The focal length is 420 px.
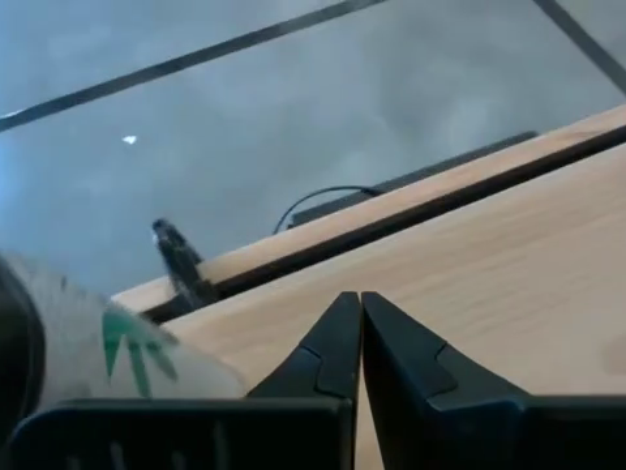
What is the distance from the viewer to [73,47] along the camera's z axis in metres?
1.68

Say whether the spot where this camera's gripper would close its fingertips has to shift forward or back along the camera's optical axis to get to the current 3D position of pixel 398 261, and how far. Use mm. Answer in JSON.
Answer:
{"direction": "forward", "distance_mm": 114}

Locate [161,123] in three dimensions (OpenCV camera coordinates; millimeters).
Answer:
(-516, -379, 1448)

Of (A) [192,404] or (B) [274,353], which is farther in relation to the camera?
(B) [274,353]

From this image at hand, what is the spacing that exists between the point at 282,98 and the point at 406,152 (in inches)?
18.41

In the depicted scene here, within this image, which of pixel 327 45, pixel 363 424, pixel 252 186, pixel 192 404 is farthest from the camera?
pixel 327 45

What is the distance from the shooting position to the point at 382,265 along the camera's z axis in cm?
22.3

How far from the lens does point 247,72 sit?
1522 mm

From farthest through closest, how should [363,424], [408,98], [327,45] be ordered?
[327,45]
[408,98]
[363,424]

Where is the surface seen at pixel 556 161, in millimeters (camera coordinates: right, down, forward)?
(153, -46, 261)

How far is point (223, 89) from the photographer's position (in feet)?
4.89

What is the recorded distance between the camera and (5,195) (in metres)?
1.37

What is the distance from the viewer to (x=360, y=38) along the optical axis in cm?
155.1

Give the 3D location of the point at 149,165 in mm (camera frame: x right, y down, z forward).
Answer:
(-526, -224, 1370)

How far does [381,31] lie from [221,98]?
642 millimetres

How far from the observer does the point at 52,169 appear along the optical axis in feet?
4.60

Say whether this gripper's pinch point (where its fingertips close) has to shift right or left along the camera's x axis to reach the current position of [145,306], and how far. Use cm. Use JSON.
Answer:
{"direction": "left", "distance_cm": 11.2}

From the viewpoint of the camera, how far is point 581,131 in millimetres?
268

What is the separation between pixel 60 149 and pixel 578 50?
5.923 feet

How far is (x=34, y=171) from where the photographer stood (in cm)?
140.3

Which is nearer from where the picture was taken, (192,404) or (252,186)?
(192,404)

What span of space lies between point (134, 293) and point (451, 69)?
4.746ft

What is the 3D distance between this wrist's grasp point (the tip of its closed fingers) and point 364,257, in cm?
11.8

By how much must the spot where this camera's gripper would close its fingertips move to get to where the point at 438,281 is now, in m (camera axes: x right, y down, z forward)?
(0.052, 0.004, 0.107)

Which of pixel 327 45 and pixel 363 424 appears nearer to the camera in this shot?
pixel 363 424

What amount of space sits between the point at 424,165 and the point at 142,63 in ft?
3.66

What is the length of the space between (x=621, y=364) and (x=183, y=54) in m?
1.71
